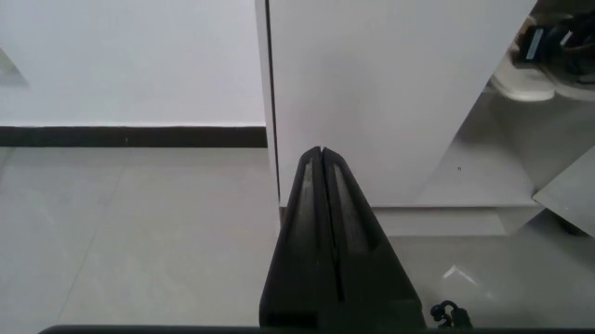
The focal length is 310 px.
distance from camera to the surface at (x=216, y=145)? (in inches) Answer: 32.1 in or so.
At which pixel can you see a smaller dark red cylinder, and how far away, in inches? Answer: I can't answer that: there isn't a smaller dark red cylinder in the photo.
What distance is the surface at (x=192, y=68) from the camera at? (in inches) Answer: 25.7 in.
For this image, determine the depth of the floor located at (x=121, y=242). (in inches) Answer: I'd say 26.8 in.
